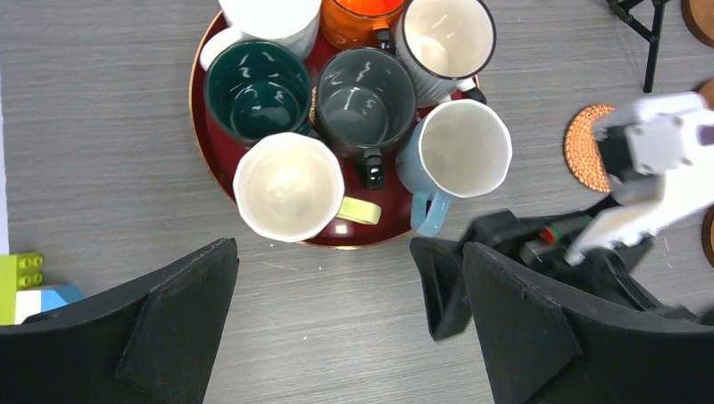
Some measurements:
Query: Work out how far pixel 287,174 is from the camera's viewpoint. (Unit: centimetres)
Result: Depth: 31.6 centimetres.
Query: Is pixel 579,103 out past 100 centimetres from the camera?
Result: No
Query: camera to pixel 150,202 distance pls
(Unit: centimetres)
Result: It's 38.4 centimetres away.
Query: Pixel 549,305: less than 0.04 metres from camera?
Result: No
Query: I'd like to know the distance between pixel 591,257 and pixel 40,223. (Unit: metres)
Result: 0.456 metres
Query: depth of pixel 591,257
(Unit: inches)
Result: It's about 7.1 inches away.
